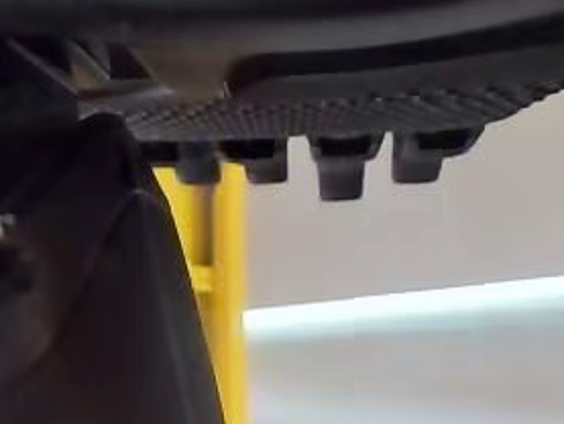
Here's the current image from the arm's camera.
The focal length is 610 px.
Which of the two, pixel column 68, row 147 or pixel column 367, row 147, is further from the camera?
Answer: pixel column 367, row 147
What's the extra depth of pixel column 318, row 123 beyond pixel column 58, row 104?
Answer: ~2.2 cm
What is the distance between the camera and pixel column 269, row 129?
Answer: ~8.9 cm
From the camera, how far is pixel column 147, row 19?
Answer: ~6.1 cm
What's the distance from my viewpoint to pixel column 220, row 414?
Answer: ~8.2 cm
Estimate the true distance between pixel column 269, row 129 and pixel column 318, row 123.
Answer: ~0.7 cm
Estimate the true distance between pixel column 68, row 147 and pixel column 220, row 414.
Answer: ~4.2 cm
